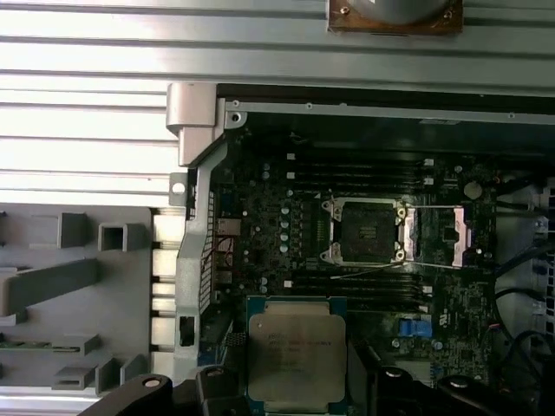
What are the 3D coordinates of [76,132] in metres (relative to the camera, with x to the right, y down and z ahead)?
(-0.237, -0.095, 0.406)

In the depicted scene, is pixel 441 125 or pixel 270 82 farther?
pixel 270 82

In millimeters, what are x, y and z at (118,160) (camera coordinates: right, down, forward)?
(-186, -60, 404)

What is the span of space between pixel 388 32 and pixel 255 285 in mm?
333

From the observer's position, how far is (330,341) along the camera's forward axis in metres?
0.149

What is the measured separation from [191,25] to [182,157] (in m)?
0.256

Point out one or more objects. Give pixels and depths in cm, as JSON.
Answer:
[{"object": "cpu", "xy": [296, 354], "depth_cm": 14.9}, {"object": "green motherboard", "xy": [286, 217], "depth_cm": 37.8}]

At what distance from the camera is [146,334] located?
393mm

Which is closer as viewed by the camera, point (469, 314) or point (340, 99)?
point (340, 99)

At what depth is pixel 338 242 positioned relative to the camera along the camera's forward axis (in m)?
0.376

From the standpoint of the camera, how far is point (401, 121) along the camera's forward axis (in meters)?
0.245

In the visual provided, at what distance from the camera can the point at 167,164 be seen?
1.326 ft

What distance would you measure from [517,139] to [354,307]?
0.224m

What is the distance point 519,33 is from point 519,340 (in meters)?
0.356

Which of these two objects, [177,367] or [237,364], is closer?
[237,364]

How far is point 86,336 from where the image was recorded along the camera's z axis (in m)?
0.385

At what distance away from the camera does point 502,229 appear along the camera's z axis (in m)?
0.391

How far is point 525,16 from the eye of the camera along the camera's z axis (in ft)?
1.338
